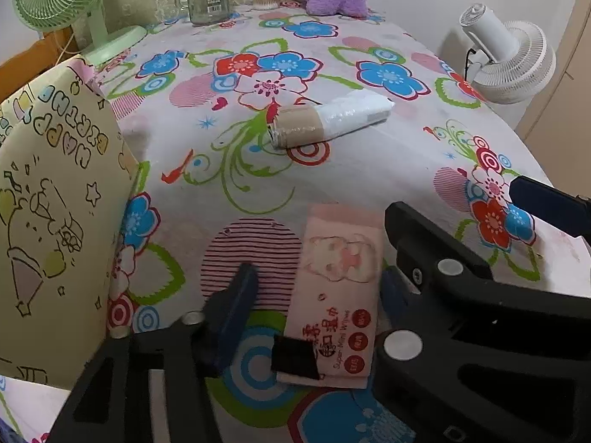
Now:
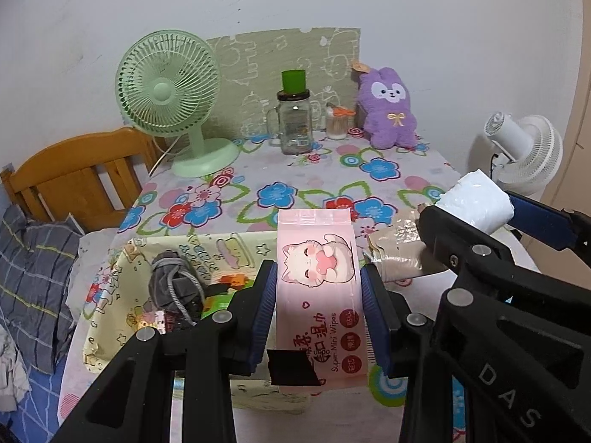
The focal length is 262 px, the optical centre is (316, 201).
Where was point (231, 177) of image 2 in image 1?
[124, 58]
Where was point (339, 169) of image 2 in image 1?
[254, 30]
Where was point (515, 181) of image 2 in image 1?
[495, 84]
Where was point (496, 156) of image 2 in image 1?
[473, 52]
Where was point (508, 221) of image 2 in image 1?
moved
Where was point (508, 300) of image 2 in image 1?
on the gripper
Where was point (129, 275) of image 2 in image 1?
out of view
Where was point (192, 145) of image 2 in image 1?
[93, 36]
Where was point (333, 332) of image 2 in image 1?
moved
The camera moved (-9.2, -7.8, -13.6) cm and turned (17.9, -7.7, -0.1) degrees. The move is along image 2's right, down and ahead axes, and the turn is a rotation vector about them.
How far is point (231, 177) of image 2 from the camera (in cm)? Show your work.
In image 1: (124, 58)
Lens distortion: too large to triangulate
Depth ≈ 52.5 cm
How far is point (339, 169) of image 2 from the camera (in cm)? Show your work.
In image 1: (254, 30)
Lens distortion: too large to triangulate
Depth ≈ 53.4 cm
